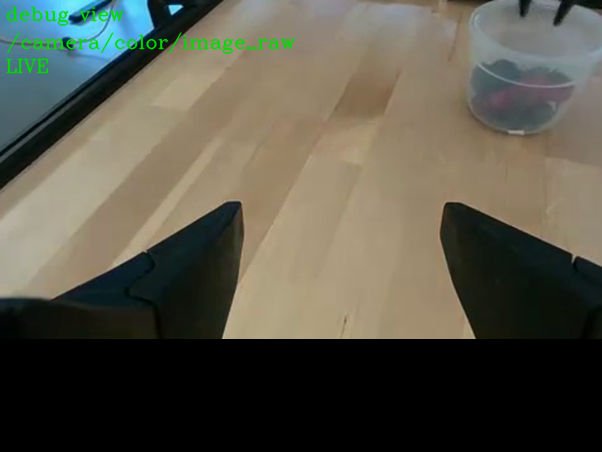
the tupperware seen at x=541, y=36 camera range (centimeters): 36.1
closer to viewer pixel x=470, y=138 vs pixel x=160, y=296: pixel x=160, y=296
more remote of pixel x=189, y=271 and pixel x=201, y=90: pixel x=201, y=90
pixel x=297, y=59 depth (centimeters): 48.0
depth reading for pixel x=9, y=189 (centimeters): 35.2
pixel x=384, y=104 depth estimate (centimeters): 41.1
